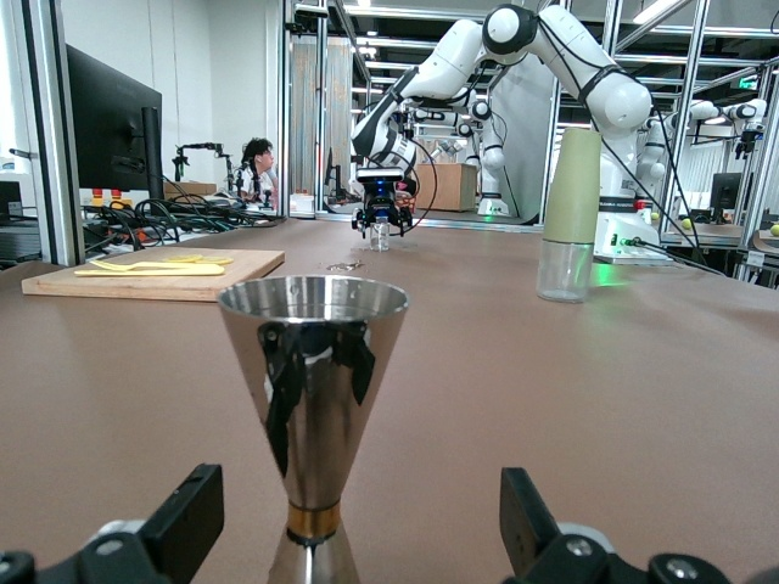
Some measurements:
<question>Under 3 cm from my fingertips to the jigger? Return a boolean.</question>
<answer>False</answer>
